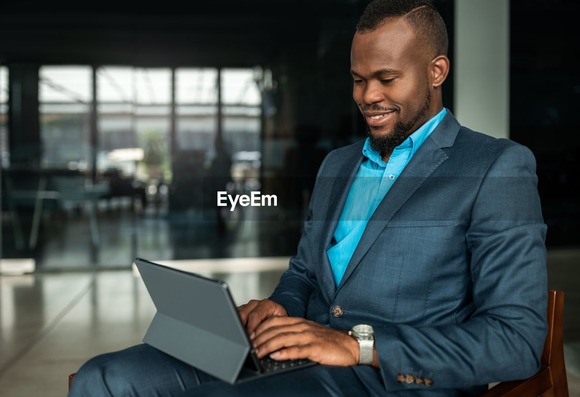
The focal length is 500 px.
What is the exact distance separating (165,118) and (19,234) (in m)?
1.93

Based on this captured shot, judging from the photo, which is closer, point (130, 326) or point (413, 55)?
point (413, 55)

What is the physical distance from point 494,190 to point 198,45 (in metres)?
4.74

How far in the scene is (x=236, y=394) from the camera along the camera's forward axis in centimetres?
89

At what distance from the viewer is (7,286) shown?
14.5 ft

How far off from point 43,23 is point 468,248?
5.21 m

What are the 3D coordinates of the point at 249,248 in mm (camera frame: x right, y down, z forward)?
(-444, 557, 5488)

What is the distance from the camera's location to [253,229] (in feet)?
18.1

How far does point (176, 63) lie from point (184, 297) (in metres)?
4.77

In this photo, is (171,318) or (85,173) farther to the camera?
(85,173)

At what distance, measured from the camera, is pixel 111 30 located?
5141 millimetres

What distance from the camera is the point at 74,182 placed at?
5.20m

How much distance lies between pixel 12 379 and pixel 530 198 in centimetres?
250

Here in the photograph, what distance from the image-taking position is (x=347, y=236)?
4.12 ft

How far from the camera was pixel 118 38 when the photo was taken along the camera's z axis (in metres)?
5.17

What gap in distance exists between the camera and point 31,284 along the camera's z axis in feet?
14.9

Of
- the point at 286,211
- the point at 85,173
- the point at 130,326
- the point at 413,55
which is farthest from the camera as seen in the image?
the point at 85,173

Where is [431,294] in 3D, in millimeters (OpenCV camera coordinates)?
(308, 209, 1083)

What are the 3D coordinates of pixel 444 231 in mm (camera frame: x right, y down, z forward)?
(334, 72, 1069)

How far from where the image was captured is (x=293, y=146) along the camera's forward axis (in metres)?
5.44

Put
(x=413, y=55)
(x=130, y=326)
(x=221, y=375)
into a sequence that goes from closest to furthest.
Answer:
(x=221, y=375) < (x=413, y=55) < (x=130, y=326)

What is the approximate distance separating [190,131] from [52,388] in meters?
3.48

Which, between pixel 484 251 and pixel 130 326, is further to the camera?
pixel 130 326
